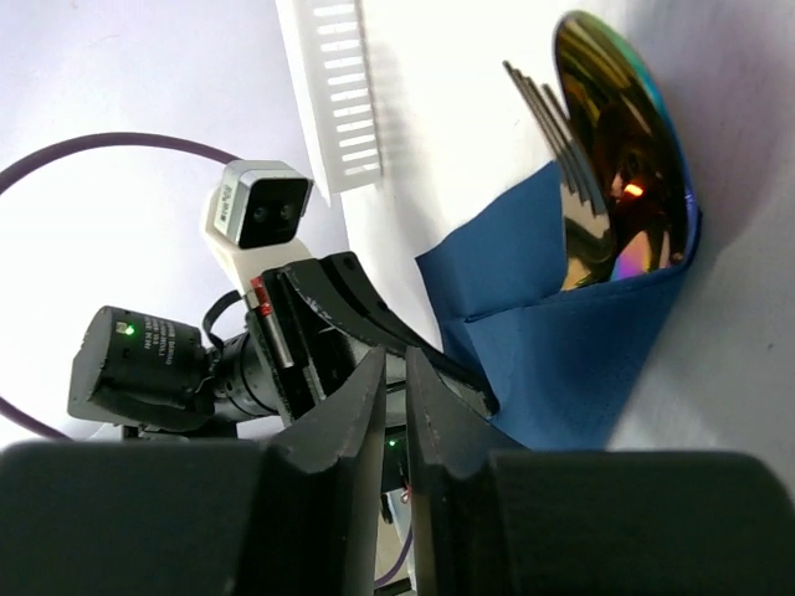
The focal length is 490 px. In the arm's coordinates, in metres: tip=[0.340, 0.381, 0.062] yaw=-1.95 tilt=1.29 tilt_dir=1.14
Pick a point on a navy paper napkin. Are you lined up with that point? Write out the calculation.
Navy paper napkin: at (559, 354)
Where the gripper would land, going straight down: (536, 326)
Offset right in the image ≈ 0.012 m
Offset up in the image ≈ -0.002 m
Image right, in the arm's axes = (cos(yaw), sin(yaw)) = (cos(-1.95), sin(-1.95)) = (-0.370, -0.929)
Image up, in the arm's axes = (-sin(yaw), cos(yaw)) = (0.929, -0.370)
Move = offset right × image right + offset up × image up = 0.012 × (-0.370, -0.929) + (-0.002) × (0.929, -0.370) = (-0.006, -0.010) m
Goal = tip + move = (0.340, 0.381) + (-0.006, -0.010) = (0.334, 0.371) m
Distance to move = √((-0.006)² + (-0.010)²) = 0.012 m
Lined up (within 0.02 m)? 0.012 < 0.02, so yes
